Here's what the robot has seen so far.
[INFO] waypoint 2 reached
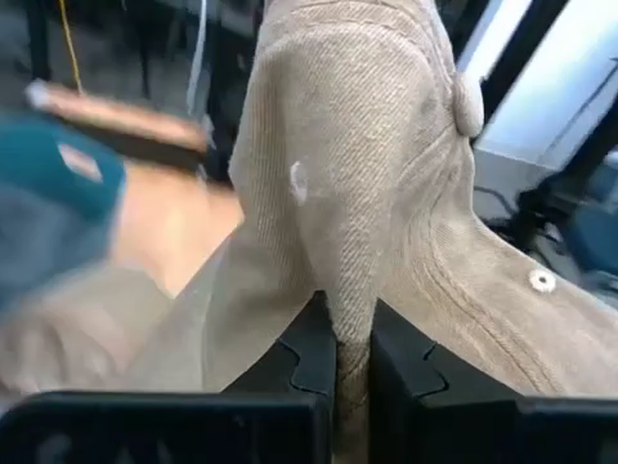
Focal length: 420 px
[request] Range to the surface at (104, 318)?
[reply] 468 millimetres
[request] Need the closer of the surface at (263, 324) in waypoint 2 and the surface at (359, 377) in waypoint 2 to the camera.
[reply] the surface at (359, 377) in waypoint 2
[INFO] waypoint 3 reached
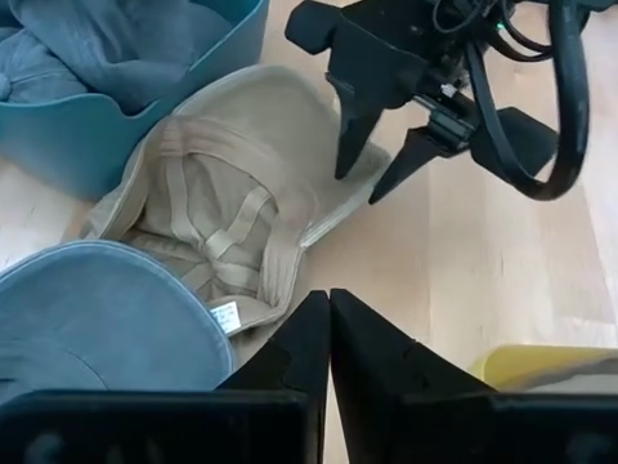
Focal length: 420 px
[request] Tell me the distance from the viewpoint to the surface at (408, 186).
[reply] 363 millimetres
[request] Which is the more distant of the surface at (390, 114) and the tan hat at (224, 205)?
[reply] the surface at (390, 114)
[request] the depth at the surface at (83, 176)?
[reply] 287 millimetres
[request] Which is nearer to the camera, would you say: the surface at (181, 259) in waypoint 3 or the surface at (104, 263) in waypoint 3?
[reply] the surface at (104, 263) in waypoint 3
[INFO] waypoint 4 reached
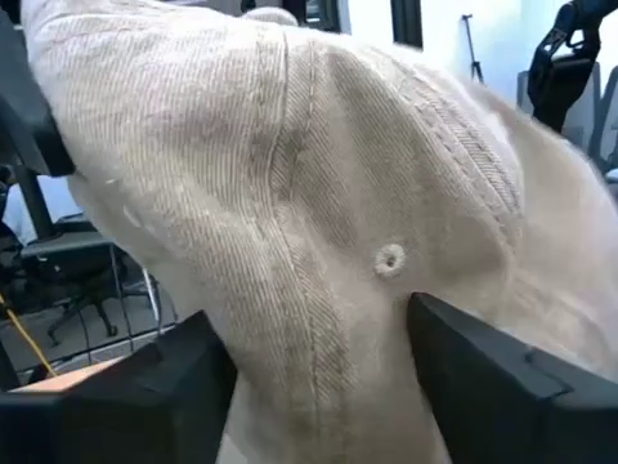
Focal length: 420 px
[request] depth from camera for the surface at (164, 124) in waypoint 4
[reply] 84 millimetres
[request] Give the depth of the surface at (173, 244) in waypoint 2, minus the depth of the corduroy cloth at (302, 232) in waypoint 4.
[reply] 518 millimetres
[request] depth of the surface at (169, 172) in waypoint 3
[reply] 306 millimetres
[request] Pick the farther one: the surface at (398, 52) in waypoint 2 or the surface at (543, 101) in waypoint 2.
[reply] the surface at (543, 101) in waypoint 2
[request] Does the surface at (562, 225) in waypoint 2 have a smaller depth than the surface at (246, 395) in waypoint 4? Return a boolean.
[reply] false
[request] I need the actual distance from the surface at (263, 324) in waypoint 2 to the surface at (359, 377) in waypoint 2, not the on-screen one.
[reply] 54 millimetres
